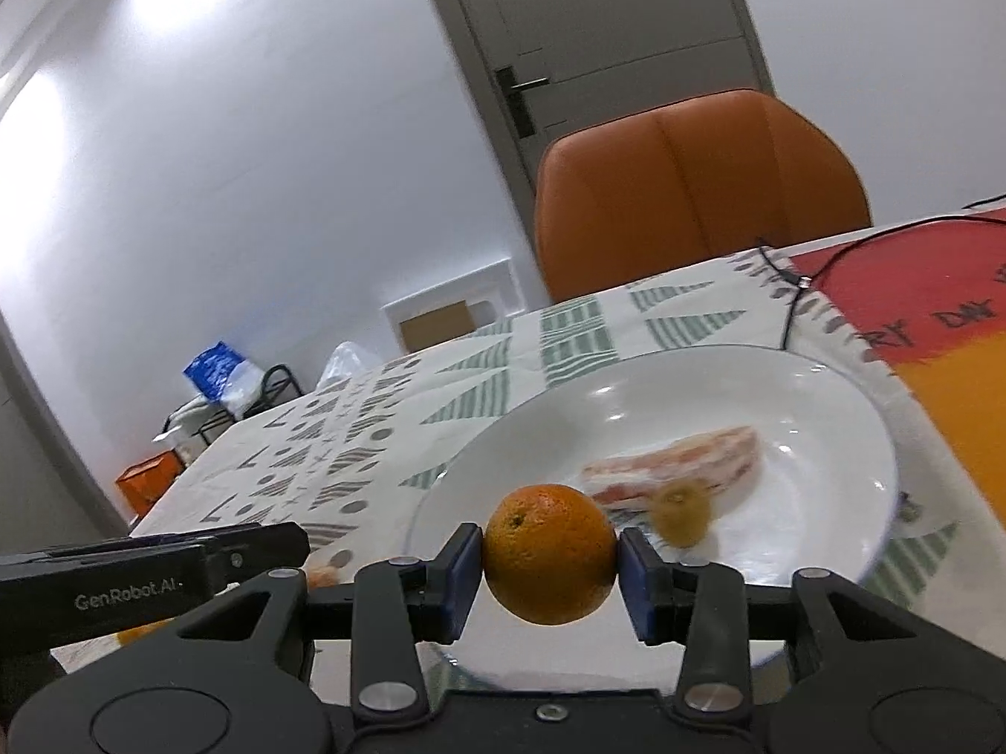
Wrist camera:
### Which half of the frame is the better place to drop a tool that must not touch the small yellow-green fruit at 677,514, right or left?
left

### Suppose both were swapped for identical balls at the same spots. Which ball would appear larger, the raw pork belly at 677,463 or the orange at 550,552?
the orange

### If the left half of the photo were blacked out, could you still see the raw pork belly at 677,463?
yes

